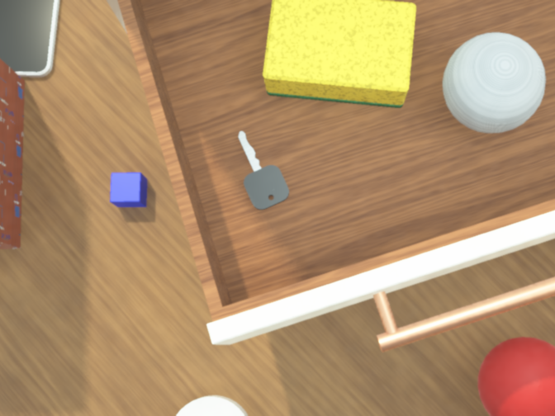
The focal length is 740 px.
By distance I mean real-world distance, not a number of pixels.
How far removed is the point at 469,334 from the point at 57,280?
13.54 inches

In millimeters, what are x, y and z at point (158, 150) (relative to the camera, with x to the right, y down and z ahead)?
(-102, -49, 642)

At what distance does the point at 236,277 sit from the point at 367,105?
0.507 feet

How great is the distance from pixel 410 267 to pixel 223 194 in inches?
6.17

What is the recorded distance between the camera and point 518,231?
430mm

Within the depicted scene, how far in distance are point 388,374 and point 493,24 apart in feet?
0.928

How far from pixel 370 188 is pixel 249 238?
9.2 centimetres

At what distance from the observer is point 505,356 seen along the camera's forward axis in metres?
0.538

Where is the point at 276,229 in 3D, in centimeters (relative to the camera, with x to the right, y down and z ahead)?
(-0.1, 1.5, 51.9)

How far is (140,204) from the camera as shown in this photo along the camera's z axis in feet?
2.033

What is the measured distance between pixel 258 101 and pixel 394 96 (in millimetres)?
98

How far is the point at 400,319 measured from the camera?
1.980ft

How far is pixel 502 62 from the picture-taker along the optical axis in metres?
0.462

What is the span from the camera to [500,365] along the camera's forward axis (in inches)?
21.12

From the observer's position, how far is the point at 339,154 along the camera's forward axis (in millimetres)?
526

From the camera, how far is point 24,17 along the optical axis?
0.663 metres

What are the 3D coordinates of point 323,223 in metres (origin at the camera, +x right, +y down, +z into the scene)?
(0.032, 0.011, 0.518)

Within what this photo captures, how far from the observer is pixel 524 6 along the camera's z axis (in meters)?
0.539
